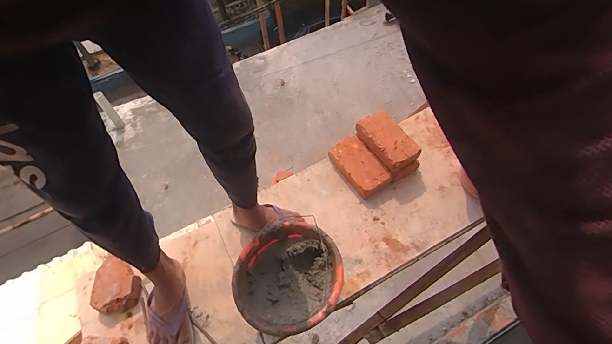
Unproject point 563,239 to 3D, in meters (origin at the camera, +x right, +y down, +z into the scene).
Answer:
(0.118, 0.031, 0.151)

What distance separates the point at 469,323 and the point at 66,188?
1.787 meters

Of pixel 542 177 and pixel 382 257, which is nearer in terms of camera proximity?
pixel 542 177

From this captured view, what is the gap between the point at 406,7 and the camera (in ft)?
0.573

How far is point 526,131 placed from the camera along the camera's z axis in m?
0.150

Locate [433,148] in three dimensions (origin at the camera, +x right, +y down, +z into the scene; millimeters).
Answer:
(414, -76, 1076)

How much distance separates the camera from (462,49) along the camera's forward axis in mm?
162

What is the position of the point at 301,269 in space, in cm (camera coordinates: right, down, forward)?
(-1.1, 24.2, 81.8)

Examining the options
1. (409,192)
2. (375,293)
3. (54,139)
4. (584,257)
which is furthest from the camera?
(375,293)

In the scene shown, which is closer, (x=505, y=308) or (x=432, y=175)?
(x=432, y=175)

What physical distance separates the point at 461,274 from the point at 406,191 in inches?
49.76

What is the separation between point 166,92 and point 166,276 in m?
0.491

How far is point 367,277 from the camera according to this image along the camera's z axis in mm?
875

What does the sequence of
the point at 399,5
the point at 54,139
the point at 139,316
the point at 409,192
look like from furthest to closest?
the point at 409,192 → the point at 139,316 → the point at 54,139 → the point at 399,5

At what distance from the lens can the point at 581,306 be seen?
149 millimetres

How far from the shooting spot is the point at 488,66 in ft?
0.503

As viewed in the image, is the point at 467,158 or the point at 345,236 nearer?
the point at 467,158

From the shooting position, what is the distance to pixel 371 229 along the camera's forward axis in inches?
37.22

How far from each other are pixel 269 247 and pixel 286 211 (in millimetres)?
156

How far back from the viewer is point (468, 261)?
1.979m

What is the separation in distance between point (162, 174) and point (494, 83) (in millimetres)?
2879

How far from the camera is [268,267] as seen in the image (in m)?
0.802

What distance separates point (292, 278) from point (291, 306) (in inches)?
2.77
